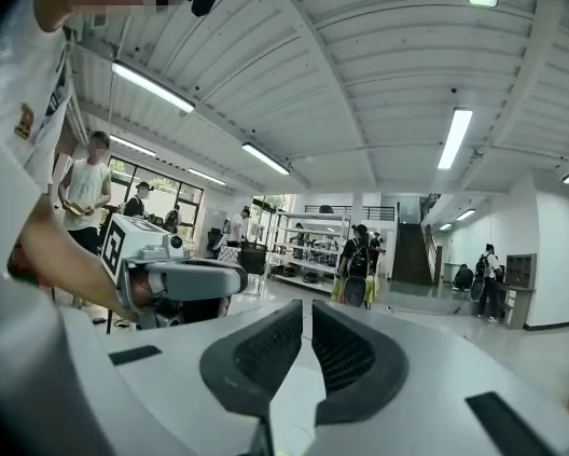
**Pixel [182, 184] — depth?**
5579 mm.

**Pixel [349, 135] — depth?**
2284 mm.

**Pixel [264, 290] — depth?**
3476 mm.

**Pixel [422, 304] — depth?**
2835 mm.

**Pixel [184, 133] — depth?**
3028 mm.

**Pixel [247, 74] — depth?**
1553 mm.

